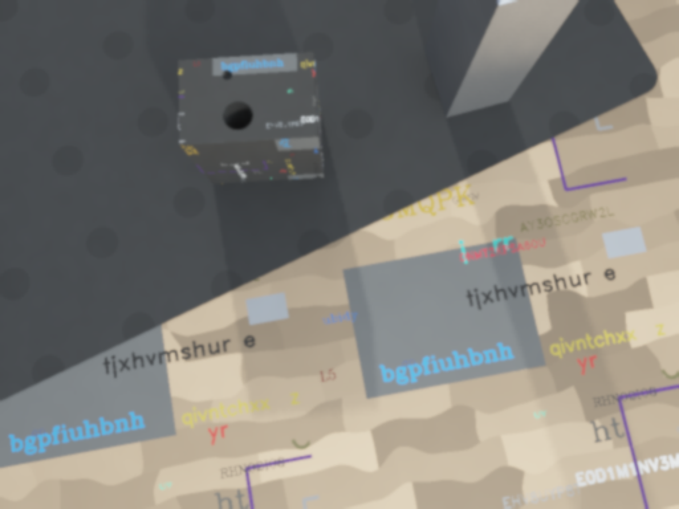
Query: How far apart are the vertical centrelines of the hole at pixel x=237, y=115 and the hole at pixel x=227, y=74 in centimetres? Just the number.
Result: 2
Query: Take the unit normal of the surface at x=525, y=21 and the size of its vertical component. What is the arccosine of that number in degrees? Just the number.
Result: 90
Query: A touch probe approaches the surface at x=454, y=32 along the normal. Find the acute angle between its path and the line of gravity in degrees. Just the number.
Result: 90
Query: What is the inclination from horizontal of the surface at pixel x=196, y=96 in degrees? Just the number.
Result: 0
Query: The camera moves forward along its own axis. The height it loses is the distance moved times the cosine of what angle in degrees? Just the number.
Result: 8
